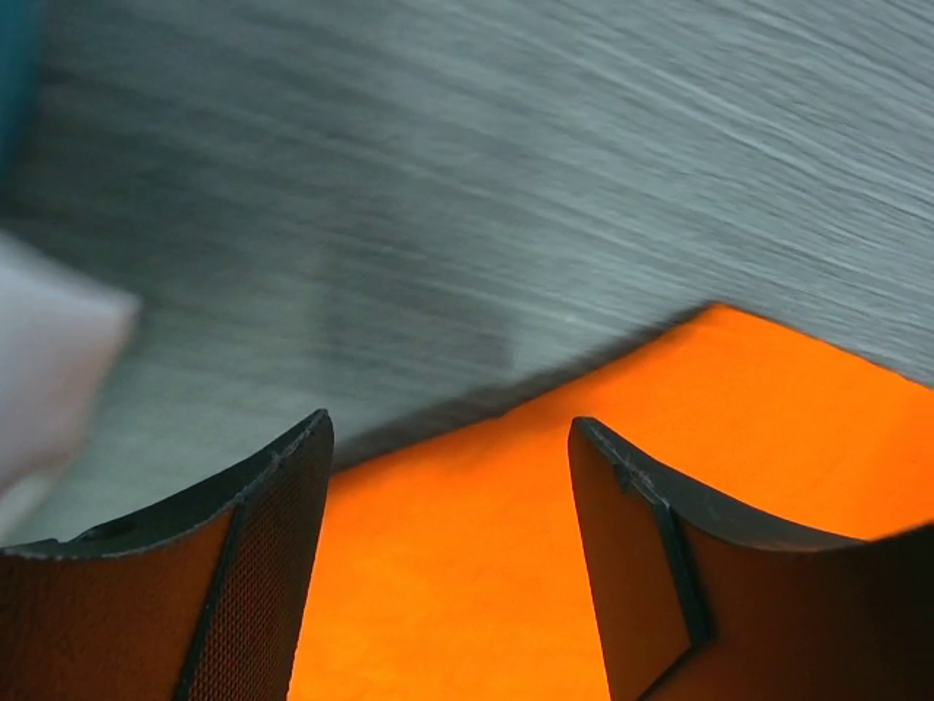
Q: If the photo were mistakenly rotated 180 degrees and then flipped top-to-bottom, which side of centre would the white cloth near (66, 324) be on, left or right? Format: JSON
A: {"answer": "right"}
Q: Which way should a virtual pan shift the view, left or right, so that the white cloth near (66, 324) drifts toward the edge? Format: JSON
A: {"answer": "right"}
